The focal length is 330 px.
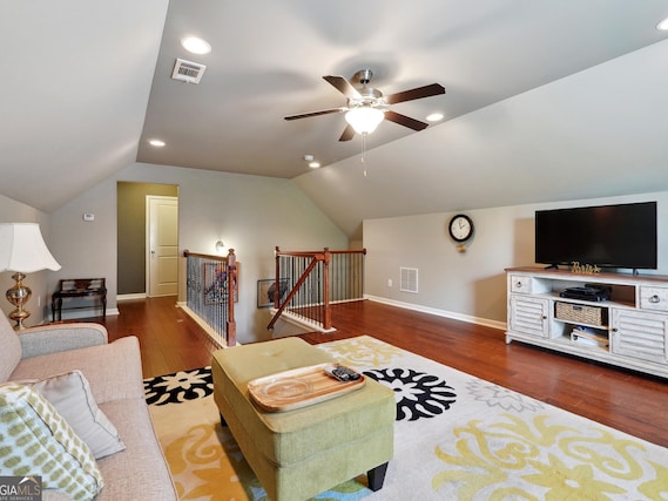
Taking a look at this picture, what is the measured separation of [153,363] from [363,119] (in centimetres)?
295

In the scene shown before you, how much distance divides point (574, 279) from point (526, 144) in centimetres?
146

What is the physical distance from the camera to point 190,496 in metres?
1.56

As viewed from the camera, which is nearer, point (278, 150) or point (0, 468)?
point (0, 468)

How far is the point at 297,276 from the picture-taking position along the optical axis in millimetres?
6096

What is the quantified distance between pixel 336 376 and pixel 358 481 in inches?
21.2

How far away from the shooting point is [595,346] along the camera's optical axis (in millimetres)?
3123

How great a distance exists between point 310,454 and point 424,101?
292 cm

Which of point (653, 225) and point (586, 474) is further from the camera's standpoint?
point (653, 225)

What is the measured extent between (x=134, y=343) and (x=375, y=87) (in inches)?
106

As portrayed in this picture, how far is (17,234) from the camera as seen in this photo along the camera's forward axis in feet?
7.39

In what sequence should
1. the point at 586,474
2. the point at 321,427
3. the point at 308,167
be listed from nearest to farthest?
1. the point at 321,427
2. the point at 586,474
3. the point at 308,167

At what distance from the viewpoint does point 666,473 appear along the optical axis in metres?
1.64

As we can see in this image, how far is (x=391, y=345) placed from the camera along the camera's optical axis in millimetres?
3684

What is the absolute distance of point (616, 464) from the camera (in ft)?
5.62

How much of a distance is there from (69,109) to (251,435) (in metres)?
2.28

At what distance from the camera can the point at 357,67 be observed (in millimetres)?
2472

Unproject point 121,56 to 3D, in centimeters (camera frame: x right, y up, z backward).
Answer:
(-120, 110, -189)

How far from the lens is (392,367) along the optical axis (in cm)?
304

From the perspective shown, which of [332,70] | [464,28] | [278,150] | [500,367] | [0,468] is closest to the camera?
[0,468]

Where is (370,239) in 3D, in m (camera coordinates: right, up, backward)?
(0.75, 0.22, -6.64)

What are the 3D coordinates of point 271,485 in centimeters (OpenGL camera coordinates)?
(-25, -96, -134)

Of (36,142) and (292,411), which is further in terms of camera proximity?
(36,142)
